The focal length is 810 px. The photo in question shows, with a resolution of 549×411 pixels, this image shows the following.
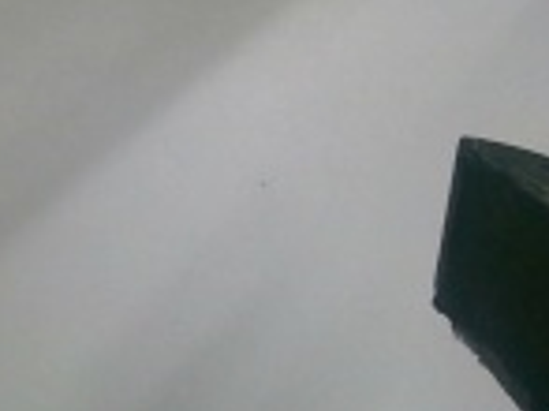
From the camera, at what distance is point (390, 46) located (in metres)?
0.29

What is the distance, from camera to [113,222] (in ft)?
0.73

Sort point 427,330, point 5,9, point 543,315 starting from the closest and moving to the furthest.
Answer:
1. point 543,315
2. point 427,330
3. point 5,9

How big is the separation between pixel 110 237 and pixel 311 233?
0.186 ft

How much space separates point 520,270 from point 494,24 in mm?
228

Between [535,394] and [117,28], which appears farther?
[117,28]

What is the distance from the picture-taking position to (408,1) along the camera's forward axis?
303mm

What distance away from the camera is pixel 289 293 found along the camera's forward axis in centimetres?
22.5

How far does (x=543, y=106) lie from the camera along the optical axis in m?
0.29

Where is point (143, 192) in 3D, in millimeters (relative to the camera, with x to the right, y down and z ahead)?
(-38, -4, 231)

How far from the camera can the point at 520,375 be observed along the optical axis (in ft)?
0.32

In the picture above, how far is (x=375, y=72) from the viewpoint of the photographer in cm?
27.8

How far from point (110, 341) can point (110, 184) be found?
48 millimetres

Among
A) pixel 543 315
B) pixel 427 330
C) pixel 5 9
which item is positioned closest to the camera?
pixel 543 315

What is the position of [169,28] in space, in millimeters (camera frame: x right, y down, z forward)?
(-36, -60, 271)

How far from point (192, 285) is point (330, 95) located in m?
0.09

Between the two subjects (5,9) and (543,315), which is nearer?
(543,315)

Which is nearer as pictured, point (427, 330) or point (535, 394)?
point (535, 394)

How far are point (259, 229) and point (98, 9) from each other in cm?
9.9

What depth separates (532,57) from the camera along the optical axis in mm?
298

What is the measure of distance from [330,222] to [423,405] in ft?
0.18

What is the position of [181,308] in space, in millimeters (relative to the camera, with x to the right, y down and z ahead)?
(-25, 27, 215)

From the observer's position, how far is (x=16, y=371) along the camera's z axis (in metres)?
0.19
